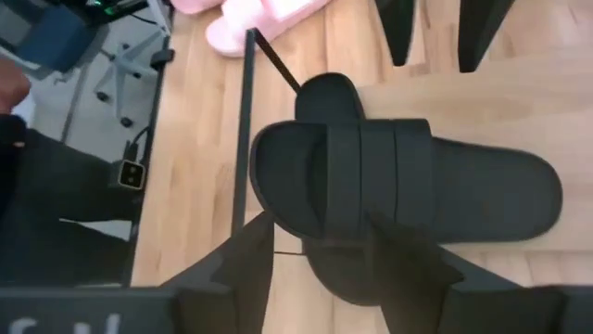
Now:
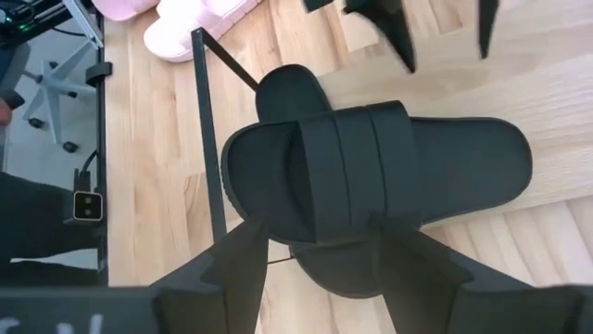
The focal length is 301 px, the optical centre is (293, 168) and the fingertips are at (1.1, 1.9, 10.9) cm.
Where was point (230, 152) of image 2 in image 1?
[259, 145]
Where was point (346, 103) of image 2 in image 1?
[379, 115]
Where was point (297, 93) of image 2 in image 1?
[334, 99]
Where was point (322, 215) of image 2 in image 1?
[332, 214]
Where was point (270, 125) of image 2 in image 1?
[299, 124]
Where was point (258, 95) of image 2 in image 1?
[298, 96]
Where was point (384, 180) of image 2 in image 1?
[397, 191]
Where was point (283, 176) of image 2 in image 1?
[303, 173]
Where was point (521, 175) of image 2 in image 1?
[545, 215]
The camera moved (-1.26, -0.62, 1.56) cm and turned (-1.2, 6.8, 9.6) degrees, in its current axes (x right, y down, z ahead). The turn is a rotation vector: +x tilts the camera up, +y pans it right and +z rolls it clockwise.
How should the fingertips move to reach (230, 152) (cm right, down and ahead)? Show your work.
Same point in image 1: (259, 145)
Lens distortion: small
Corrected for the turn = (259, 145) rotated by (1.2, -6.8, -9.6) degrees = (218, 147)
Disparity in x = 218 − 230 = -12 px
Pixels from centre = 218 − 293 = -75 px
Depth = (focal length × move right − pixels from centre × move ahead) / disparity = (301 × (-1.26) − (-75) × 1.56) / (-12) = (-379.26 − (-117)) / (-12) = -262.26 / (-12) = 21.9 cm
Right of the camera = (x − centre x) × depth / focal length = (230 − 293) × 21.9 / 301 = -4.6 cm
Down from the camera = (y − centre y) × depth / focal length = (152 − 168) × 21.9 / 301 = -1.2 cm
Offset = (right, down, depth) − fingertips = (-4.6, -1.2, 21.9) − (1.1, 1.9, 10.9) = (-5.7, -3.1, 11.0) cm
Between the fingers? no
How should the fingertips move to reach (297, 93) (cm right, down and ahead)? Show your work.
Same point in image 1: (334, 99)
Lens distortion: small, but there's too little parallax to triangulate reliably
Depth by eye ≈ 33.4 cm
Right of the camera = (x − centre x) × depth / focal length = (297 − 293) × 33.4 / 301 = 0.4 cm
Down from the camera = (y − centre y) × depth / focal length = (93 − 168) × 33.4 / 301 = -8.3 cm
Offset = (right, down, depth) − fingertips = (0.4, -8.3, 33.4) − (1.1, 1.9, 10.9) = (-0.7, -10.2, 22.5) cm
Between the fingers? no
